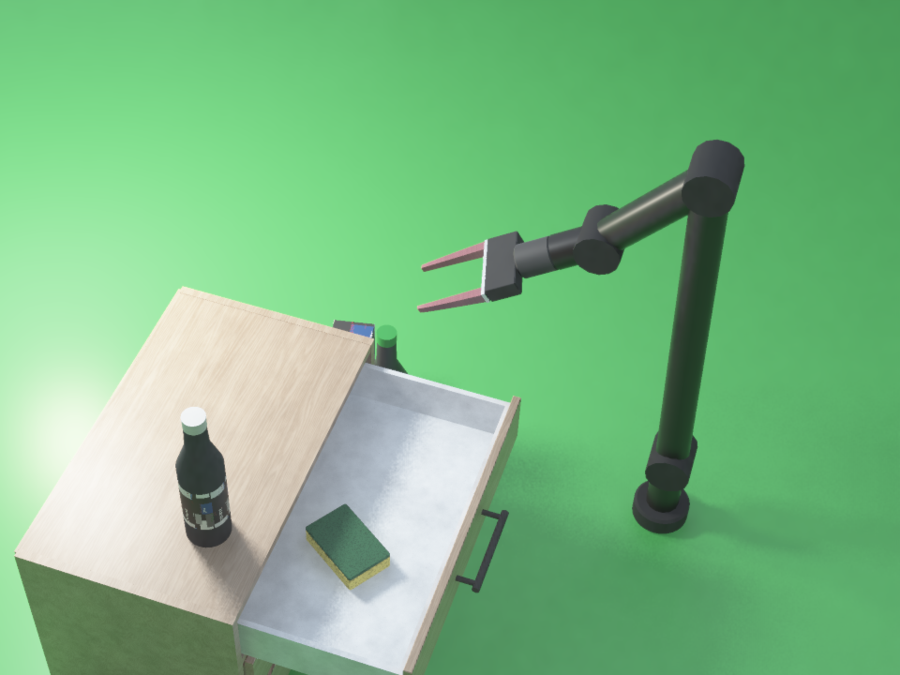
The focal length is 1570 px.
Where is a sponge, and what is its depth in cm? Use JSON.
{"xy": [348, 547], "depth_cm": 211.4}
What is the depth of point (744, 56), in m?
3.258
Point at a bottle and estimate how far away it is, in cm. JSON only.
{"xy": [202, 483], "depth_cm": 191.9}
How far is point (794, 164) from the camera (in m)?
3.040
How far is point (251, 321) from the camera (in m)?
2.284
